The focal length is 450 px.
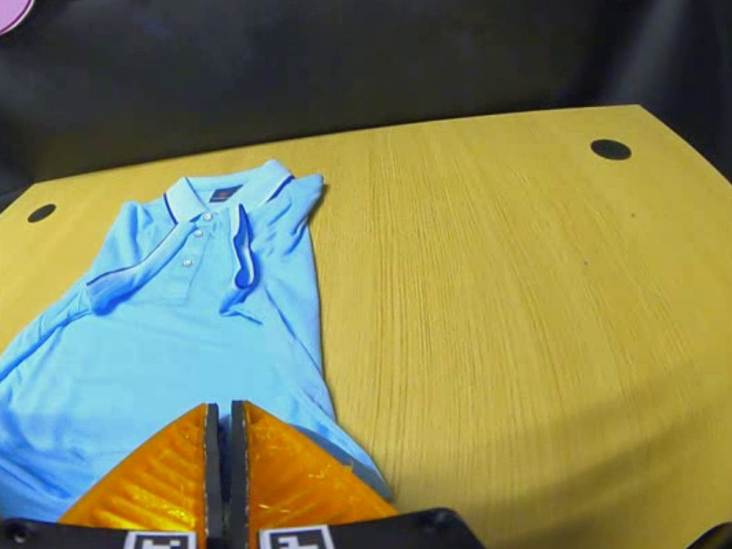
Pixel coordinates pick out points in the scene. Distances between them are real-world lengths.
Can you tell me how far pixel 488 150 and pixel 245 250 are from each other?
0.325 meters

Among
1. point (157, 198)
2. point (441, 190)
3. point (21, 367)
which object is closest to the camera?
point (21, 367)

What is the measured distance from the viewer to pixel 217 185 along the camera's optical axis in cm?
53.0

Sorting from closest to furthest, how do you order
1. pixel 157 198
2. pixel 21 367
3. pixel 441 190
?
pixel 21 367 → pixel 441 190 → pixel 157 198

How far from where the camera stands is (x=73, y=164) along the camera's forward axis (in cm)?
60.7

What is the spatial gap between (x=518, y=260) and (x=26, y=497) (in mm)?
424

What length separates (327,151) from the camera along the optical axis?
567 mm

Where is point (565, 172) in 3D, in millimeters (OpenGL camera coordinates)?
(235, 117, -453)

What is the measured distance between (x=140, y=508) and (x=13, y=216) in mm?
734

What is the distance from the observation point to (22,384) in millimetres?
292

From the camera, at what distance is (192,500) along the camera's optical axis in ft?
0.288

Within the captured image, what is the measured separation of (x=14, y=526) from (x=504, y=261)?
37.0 centimetres

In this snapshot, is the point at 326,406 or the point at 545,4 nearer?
the point at 326,406

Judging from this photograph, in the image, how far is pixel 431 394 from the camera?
0.282 meters

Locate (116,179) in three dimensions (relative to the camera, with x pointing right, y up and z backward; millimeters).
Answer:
(-393, 170, -599)

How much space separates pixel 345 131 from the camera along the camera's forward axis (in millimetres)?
613

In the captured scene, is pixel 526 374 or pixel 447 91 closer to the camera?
pixel 526 374

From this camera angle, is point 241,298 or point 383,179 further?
point 383,179

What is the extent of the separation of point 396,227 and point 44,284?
1.307 ft

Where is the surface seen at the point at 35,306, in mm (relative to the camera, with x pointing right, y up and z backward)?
(-350, -52, -375)

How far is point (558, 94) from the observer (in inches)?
22.94

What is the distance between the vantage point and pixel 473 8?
19.05 inches

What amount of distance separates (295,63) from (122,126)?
0.301 metres
